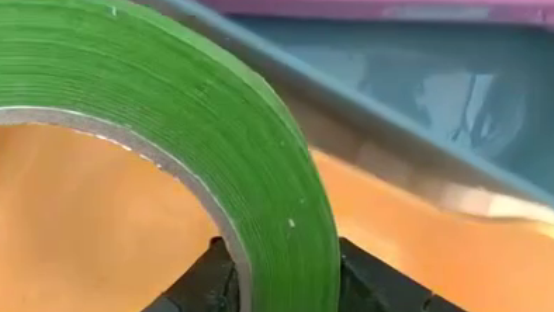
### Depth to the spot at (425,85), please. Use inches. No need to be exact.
Approximately 7 in.

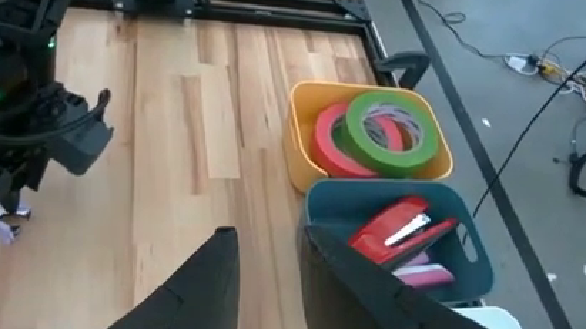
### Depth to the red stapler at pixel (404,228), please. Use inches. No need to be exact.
Approximately 21 in.

